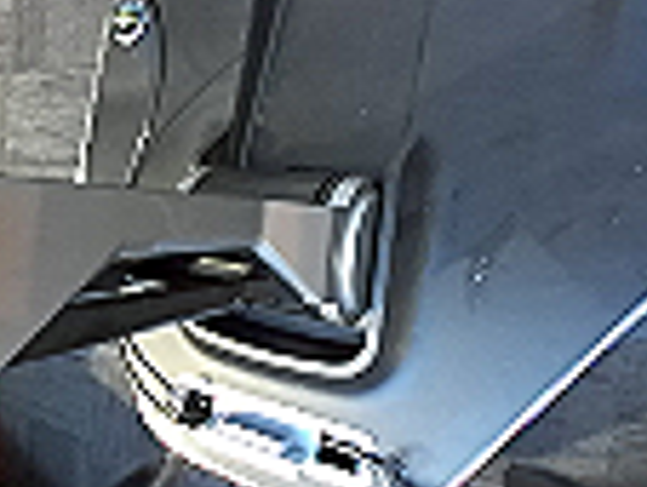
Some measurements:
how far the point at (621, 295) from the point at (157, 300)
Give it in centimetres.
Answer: Approximately 33.3 centimetres.
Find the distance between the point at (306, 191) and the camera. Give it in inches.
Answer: Approximately 16.0 inches.
